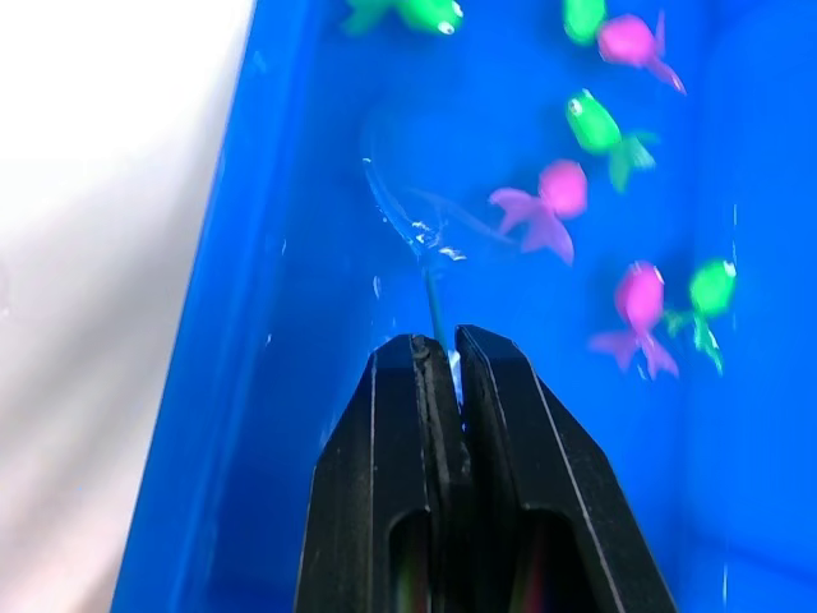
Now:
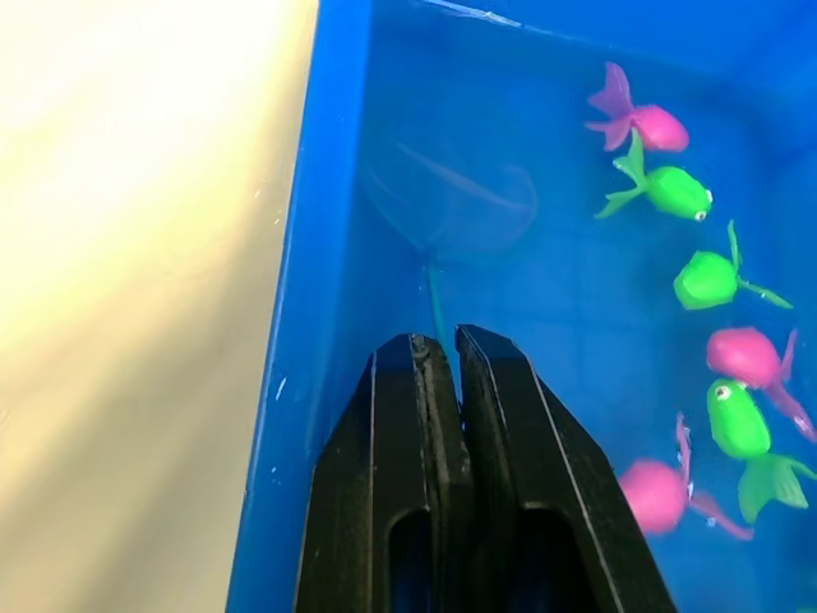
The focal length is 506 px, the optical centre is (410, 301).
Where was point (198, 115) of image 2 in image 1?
out of view
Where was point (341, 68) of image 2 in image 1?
out of view
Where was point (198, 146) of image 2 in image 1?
out of view
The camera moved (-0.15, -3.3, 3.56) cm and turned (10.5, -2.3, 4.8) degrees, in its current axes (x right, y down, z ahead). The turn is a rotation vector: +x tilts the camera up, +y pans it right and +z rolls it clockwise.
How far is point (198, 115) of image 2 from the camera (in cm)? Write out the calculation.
Same point in image 1: out of view, so can't triangulate
Depth ≈ 17.4 cm
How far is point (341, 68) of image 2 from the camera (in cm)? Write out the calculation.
Same point in image 1: out of view, so can't triangulate
Depth ≈ 9.6 cm
